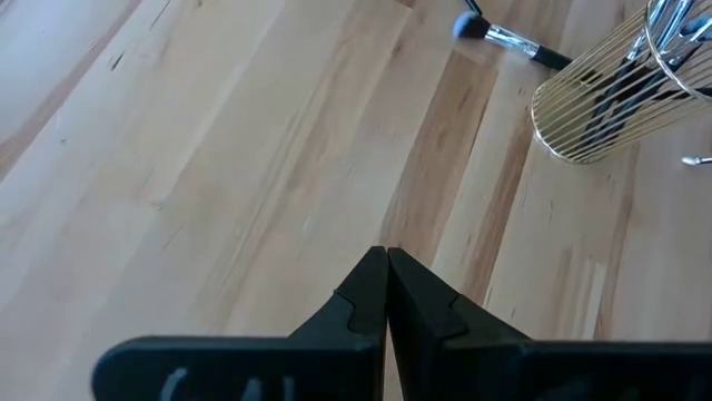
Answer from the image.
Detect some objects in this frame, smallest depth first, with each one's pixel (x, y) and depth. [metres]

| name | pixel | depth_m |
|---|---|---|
| gold wire basket | [653, 72] | 0.208 |
| makeup brush | [472, 23] | 0.292 |

